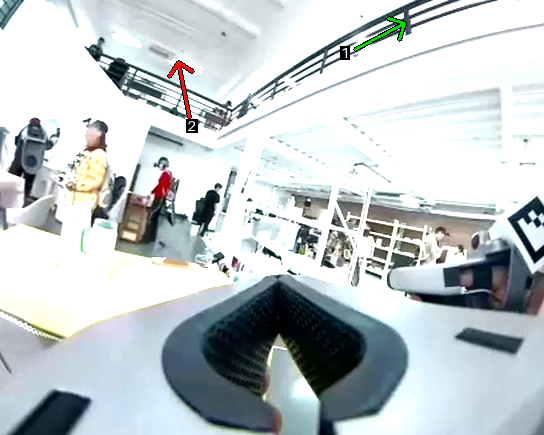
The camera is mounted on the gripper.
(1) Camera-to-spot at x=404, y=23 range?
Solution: 1.31 meters or so.
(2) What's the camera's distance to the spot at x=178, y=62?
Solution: About 6.14 meters.
